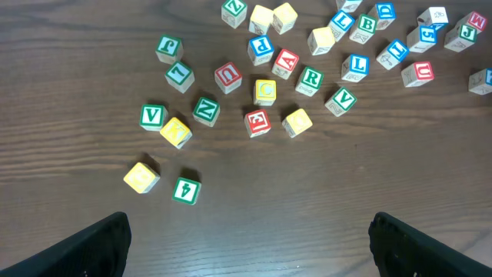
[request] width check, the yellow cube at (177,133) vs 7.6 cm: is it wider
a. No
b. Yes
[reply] a
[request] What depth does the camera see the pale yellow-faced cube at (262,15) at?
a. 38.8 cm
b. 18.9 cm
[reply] a
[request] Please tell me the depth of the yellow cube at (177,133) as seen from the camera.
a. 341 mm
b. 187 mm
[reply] a
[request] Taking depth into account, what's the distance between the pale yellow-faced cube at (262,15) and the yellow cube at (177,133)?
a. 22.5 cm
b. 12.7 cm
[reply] a
